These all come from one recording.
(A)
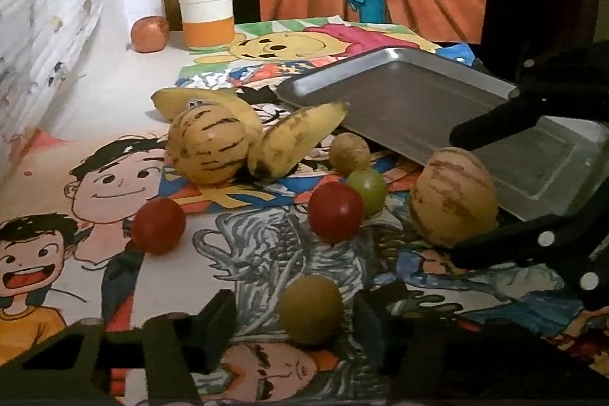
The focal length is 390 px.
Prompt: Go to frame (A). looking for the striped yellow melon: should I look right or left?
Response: left

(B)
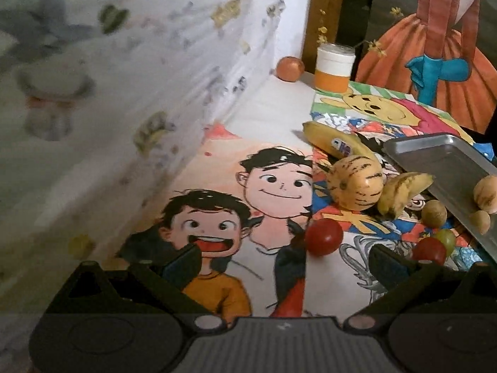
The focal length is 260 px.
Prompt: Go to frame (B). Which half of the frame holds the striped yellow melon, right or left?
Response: right

